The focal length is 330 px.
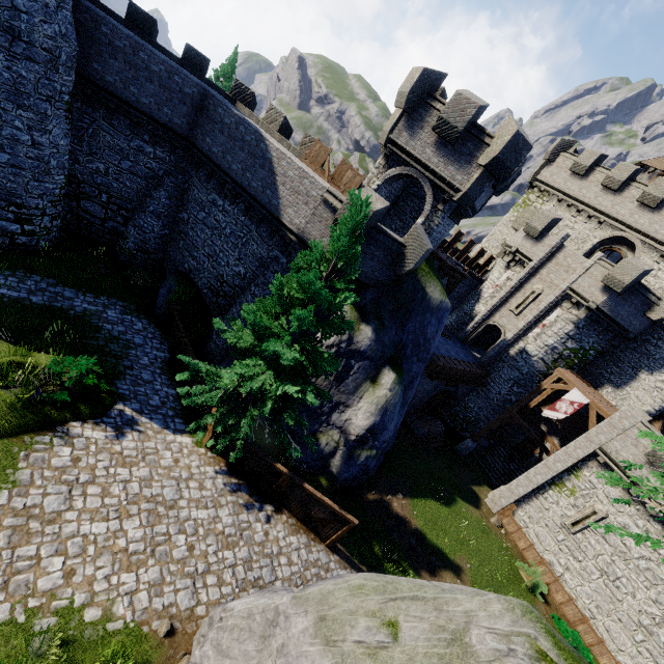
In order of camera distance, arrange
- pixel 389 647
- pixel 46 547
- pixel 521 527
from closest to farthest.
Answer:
pixel 389 647, pixel 46 547, pixel 521 527

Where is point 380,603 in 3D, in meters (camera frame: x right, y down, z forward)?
(0.89, 5.03, 6.15)

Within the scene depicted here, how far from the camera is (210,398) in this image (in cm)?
1056

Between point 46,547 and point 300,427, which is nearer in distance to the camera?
point 46,547

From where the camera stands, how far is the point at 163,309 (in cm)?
1833

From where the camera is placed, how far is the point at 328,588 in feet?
21.5

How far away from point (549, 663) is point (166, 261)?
22.7m

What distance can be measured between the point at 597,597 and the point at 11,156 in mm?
36705

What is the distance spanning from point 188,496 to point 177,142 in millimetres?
17158

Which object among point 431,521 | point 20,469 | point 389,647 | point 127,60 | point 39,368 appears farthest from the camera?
point 431,521

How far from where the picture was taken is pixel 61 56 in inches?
519

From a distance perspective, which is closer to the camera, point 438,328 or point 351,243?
point 351,243

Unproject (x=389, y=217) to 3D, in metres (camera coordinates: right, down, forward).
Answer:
(3.88, -7.73, 22.38)

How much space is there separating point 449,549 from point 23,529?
1862cm

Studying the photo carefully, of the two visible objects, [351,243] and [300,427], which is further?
[300,427]

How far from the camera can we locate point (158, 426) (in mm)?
11727

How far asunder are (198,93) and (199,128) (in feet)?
4.79

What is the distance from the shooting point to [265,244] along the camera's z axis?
1734 cm

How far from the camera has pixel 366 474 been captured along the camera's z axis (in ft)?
58.7

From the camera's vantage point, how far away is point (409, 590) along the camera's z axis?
241 inches

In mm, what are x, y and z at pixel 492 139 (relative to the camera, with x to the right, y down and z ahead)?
(7438, -8931, 15406)

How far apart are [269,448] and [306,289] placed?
30.3 feet

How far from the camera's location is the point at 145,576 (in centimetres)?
804
